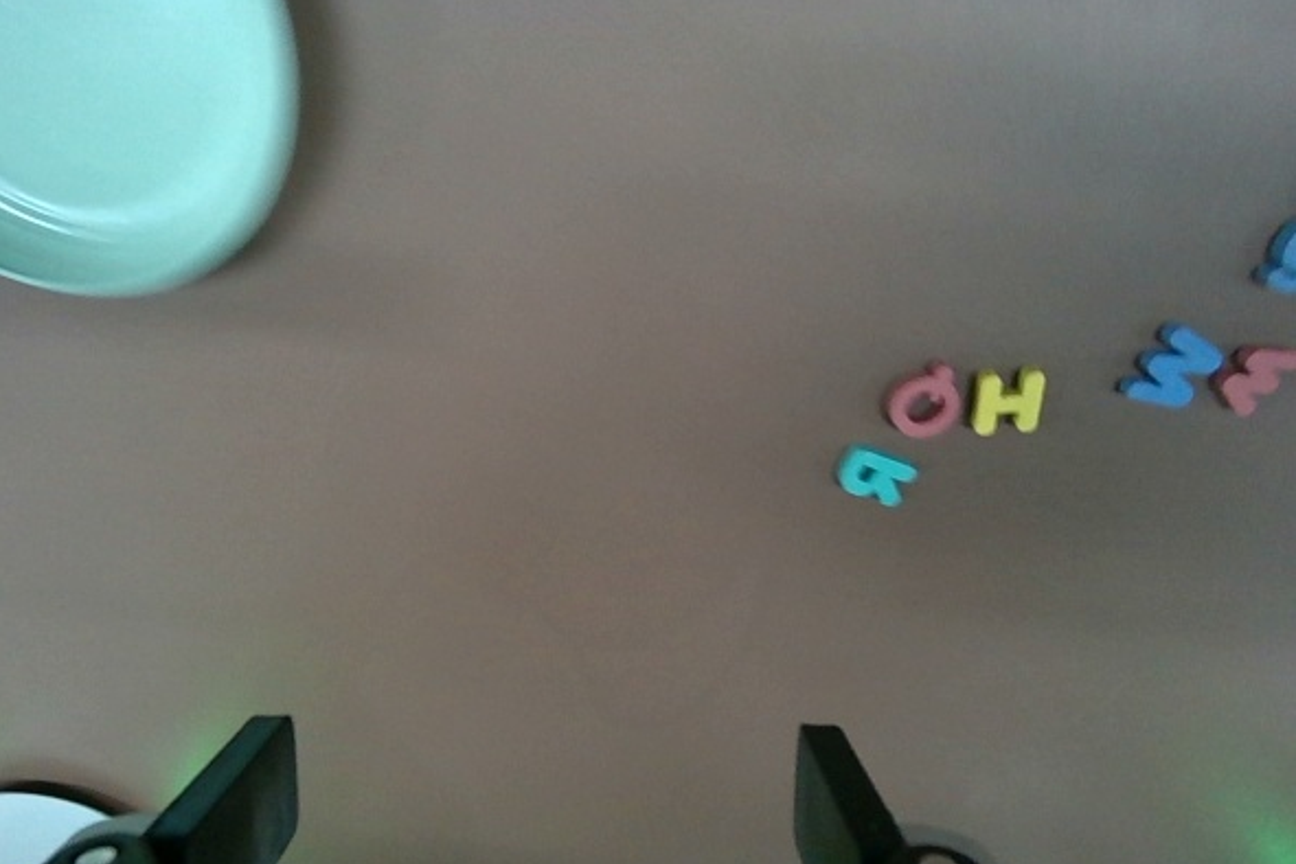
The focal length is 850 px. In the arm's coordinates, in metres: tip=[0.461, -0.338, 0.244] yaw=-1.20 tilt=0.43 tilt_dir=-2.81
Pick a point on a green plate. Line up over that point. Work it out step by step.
Green plate: pixel (95, 60)
Spot straight below the gripper: (583, 304)
Gap right in the picture ≈ -0.188 m
Gap up in the picture ≈ 0.107 m
Picture right, in the arm's axes = (cos(yaw), sin(yaw)) = (cos(-1.20), sin(-1.20)) = (0.362, -0.932)
Picture up, in the arm's axes = (-sin(yaw), cos(yaw)) = (0.932, 0.362)
Move = gap right × picture right + gap up × picture up = -0.188 × (0.362, -0.932) + 0.107 × (0.932, 0.362) = (0.032, 0.214) m
Goal = tip + move = (0.461, -0.338) + (0.032, 0.214) = (0.493, -0.124) m
Length of the move = √(0.032² + 0.214²) = 0.216 m
Already lined up (within 0.02 m)? 0.216 ≥ 0.02, so no
